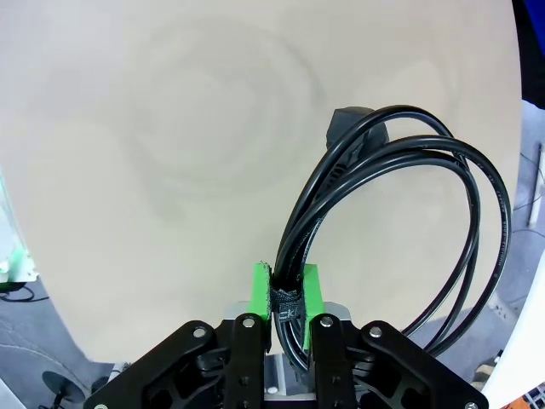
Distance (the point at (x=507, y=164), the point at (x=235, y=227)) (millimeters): 318
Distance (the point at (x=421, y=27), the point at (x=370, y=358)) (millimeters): 279
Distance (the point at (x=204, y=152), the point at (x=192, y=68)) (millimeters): 74
